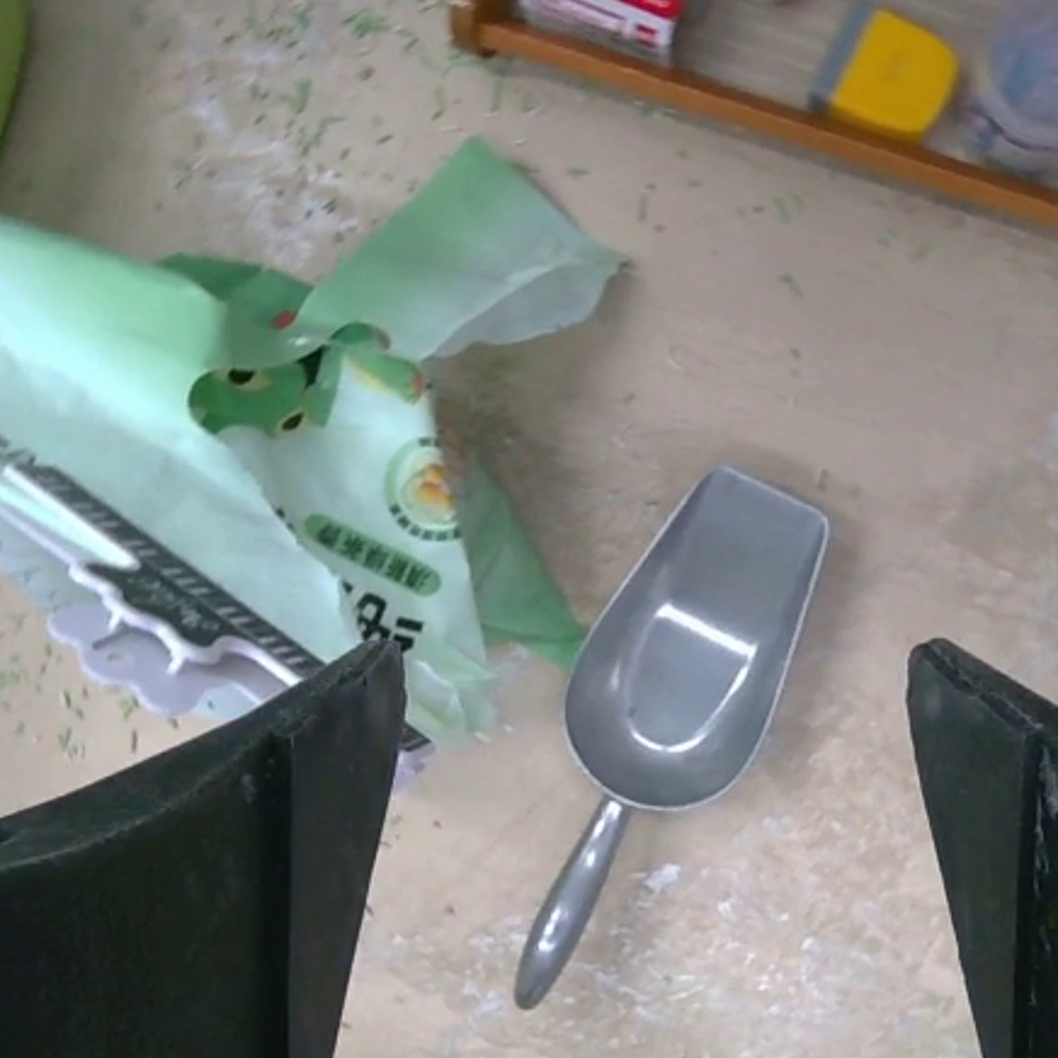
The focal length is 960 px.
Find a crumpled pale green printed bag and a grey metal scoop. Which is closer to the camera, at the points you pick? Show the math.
Crumpled pale green printed bag: at (90, 374), depth: about 30.4 cm
Grey metal scoop: at (697, 605), depth: about 40.6 cm
Depths: 30.4 < 40.6
Closer to the camera: crumpled pale green printed bag
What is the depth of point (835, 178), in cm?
41.4
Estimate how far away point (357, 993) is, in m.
0.431
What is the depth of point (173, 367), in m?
0.303
